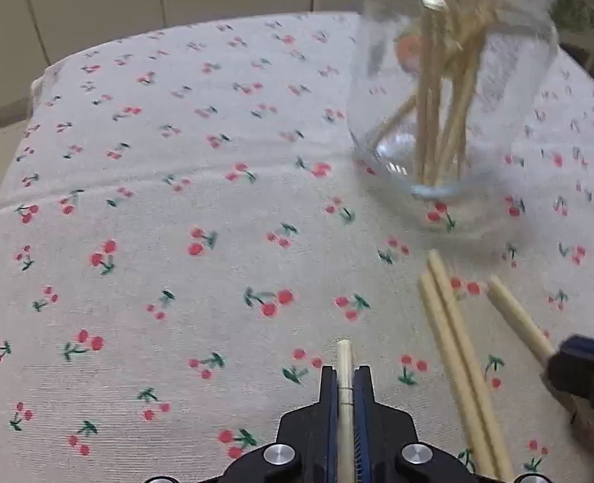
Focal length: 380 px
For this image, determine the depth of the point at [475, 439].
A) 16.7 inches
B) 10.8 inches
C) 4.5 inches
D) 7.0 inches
C)
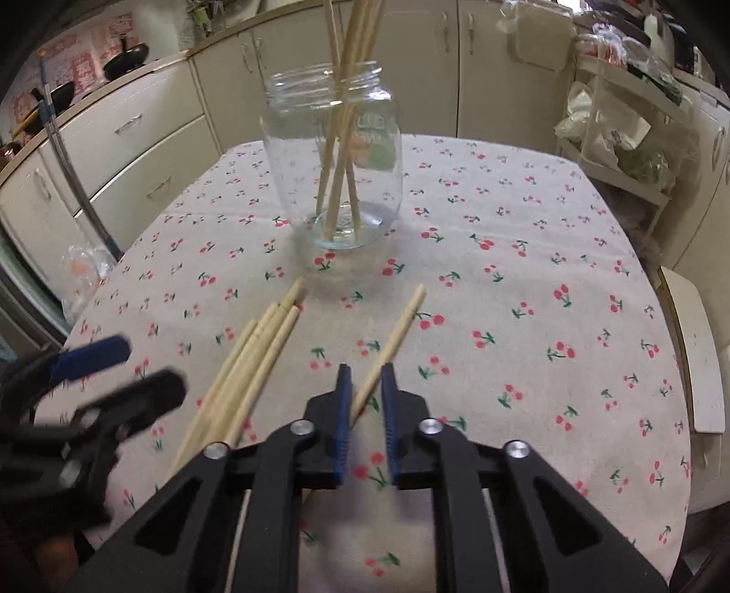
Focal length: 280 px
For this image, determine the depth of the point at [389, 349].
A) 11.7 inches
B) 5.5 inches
B)
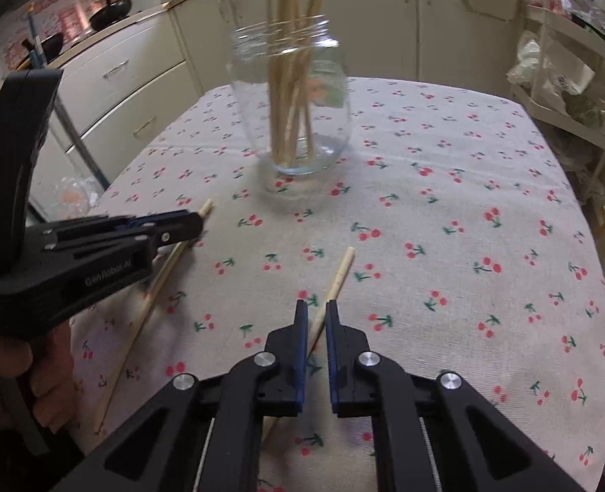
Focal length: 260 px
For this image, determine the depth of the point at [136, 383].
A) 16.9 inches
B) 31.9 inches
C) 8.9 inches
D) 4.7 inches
D)
